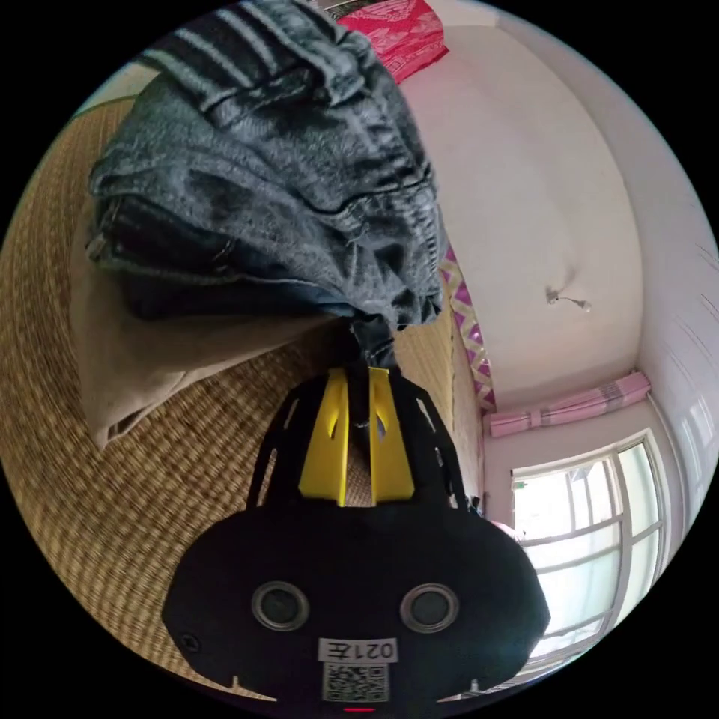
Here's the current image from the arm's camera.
I want the one farther from the camera, the spot at (455, 318) or the spot at (284, 199).
the spot at (455, 318)
Find the depth of the spot at (212, 425).
roughly 103mm
Please identify which of the spot at (496, 428) and the spot at (317, 307) is nearest the camera.
the spot at (317, 307)
Guess how far the spot at (380, 260) is from the lens.
roughly 150mm
Depth of the spot at (280, 380) from the viewer?
roughly 152mm
